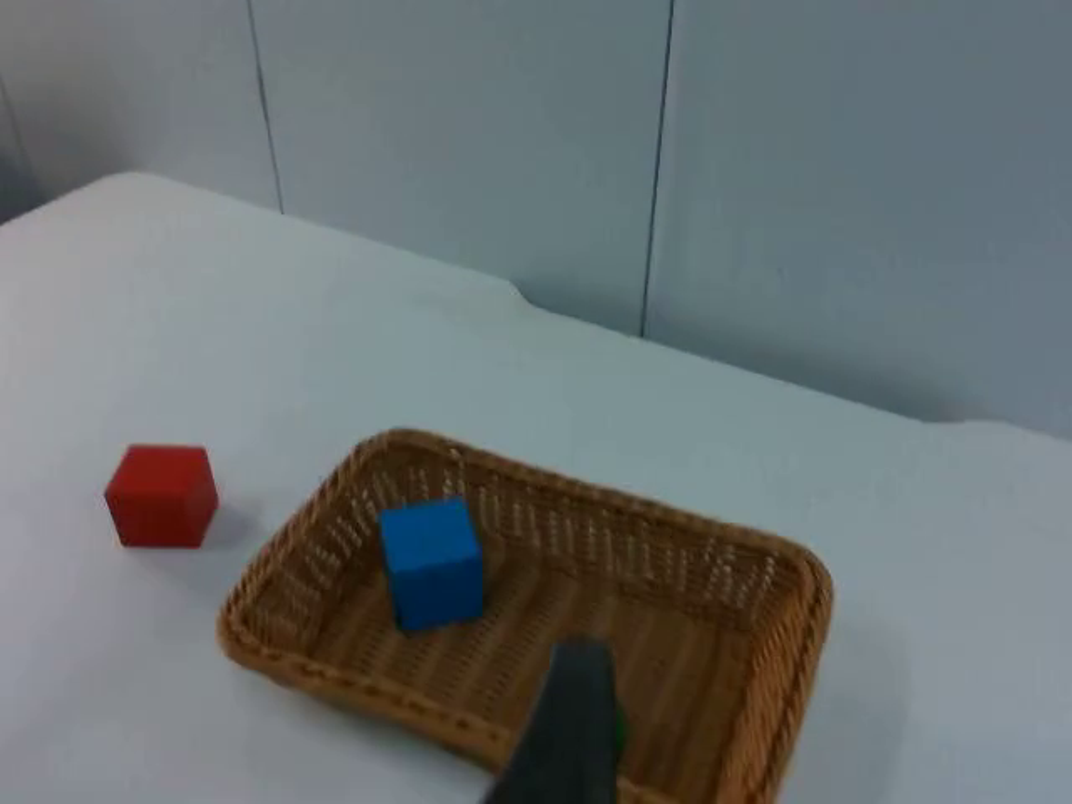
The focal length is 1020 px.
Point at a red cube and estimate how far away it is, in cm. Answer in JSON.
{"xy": [161, 498], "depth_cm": 62.5}
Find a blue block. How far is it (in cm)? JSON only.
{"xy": [432, 556], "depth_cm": 55.2}
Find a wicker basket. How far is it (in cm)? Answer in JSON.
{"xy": [709, 610], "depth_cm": 59.1}
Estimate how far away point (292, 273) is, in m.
0.939
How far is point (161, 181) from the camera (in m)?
1.094
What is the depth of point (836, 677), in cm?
57.5
